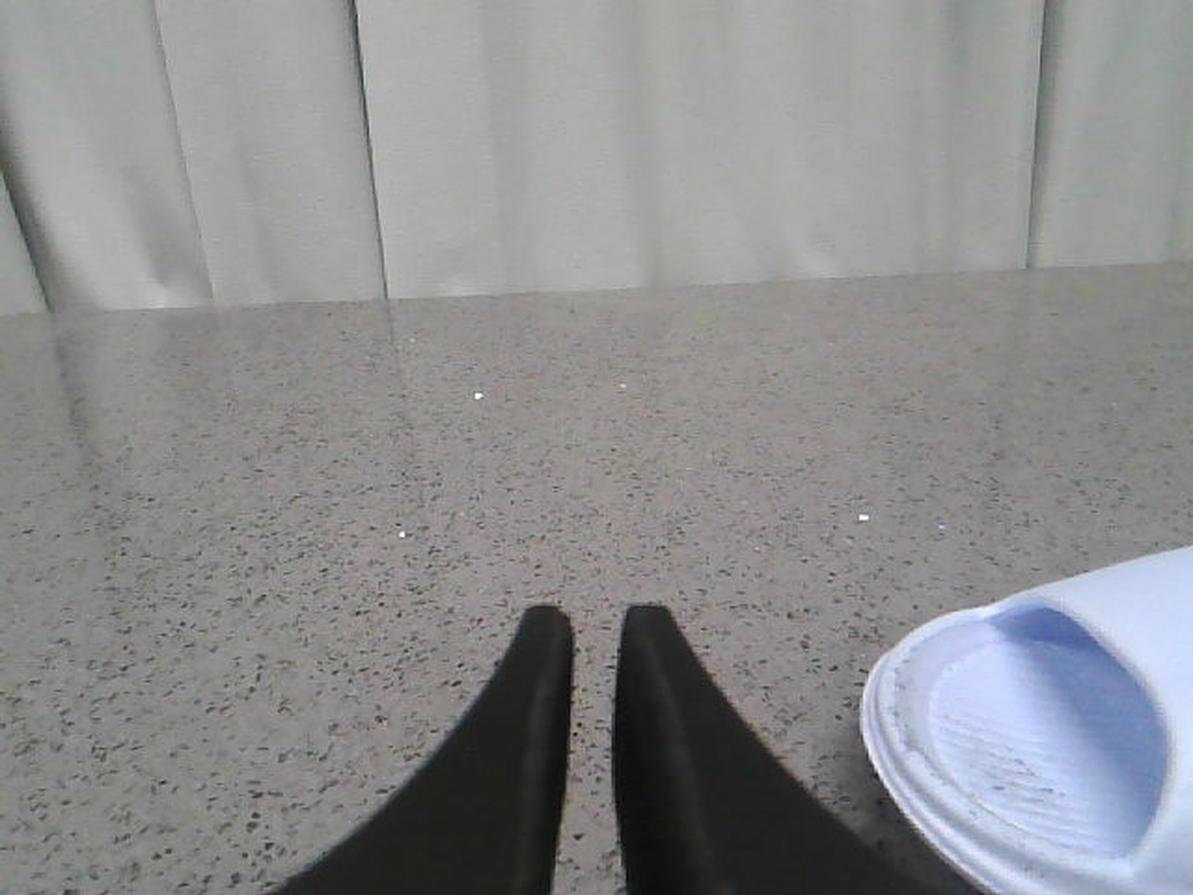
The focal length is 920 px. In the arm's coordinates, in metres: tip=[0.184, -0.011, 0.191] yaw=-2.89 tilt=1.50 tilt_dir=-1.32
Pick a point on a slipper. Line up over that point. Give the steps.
Slipper: at (1029, 718)
Where the gripper would land: below the image
Error right in the image ~ 0.093 m
Error up in the image ~ 0.064 m
Image right, in the arm's axes = (cos(yaw), sin(yaw)) = (cos(-2.89), sin(-2.89)) = (-0.969, -0.249)
Image up, in the arm's axes = (-sin(yaw), cos(yaw)) = (0.249, -0.969)
Move = error right * image right + error up * image up = 0.093 * (-0.969, -0.249) + 0.064 * (0.249, -0.969) = (-0.074, -0.085) m
Target = tip + move = (0.184, -0.011) + (-0.074, -0.085) = (0.110, -0.096) m
Distance to move = sqrt((-0.074)**2 + (-0.085)**2) = 0.113 m
Already lined up (within 0.02 m)? 0.113 >= 0.02, so no
